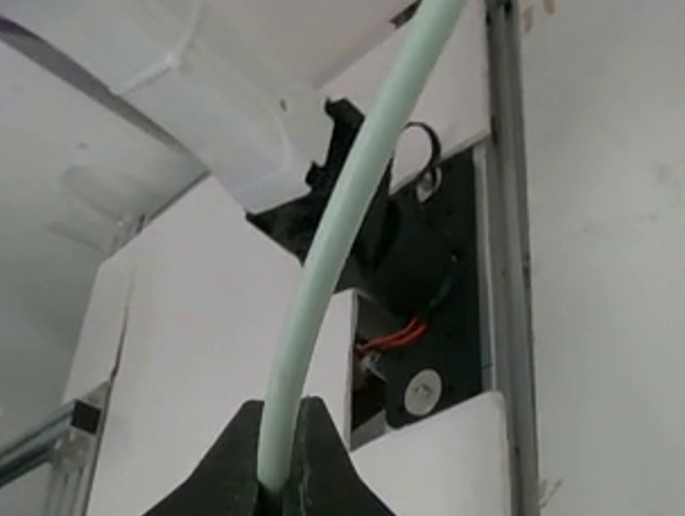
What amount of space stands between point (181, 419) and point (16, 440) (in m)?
0.281

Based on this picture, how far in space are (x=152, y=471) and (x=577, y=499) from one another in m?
0.428

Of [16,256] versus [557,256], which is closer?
[557,256]

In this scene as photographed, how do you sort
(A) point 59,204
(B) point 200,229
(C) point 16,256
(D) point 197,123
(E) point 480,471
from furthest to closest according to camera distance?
(C) point 16,256
(A) point 59,204
(B) point 200,229
(E) point 480,471
(D) point 197,123

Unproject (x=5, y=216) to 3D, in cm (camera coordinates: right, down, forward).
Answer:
(-41.0, -5.1, 107.8)

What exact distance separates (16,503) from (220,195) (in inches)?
15.89

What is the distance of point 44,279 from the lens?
1.168 metres

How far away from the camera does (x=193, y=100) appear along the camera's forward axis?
0.418 meters

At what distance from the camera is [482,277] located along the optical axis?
55.0 centimetres

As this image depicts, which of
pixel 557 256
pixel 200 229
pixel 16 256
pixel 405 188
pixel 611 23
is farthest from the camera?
pixel 16 256

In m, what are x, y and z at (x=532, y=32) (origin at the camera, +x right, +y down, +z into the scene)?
(0.135, -0.159, 0.647)

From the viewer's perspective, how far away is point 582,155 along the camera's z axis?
0.544m

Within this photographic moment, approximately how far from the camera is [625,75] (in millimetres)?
550

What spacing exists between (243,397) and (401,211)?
0.227 metres

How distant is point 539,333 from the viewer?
19.68 inches

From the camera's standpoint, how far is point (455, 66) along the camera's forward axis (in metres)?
0.690

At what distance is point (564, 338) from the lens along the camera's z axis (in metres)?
0.484

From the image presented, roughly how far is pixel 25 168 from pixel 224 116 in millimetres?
665

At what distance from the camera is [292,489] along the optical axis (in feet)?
0.328

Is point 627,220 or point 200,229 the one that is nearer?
point 627,220

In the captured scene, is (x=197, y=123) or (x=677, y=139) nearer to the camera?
(x=197, y=123)

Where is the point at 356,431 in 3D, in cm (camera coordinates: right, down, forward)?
(0.8, 11.2, 57.6)

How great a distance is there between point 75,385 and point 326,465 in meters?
0.904
